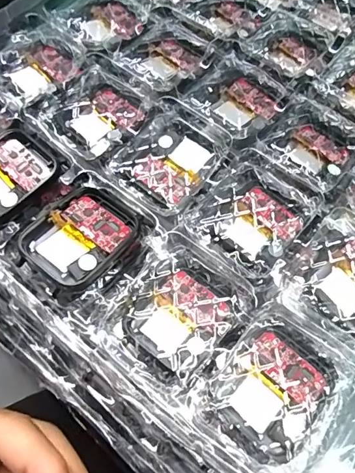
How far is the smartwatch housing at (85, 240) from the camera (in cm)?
17.1
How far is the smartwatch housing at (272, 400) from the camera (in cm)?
14.9
